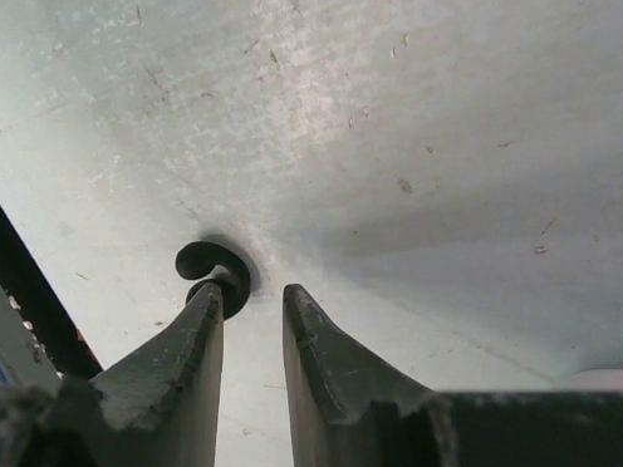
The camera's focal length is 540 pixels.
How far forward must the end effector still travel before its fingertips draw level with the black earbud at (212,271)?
Around 18 mm
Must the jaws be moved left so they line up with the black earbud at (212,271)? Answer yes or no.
Yes
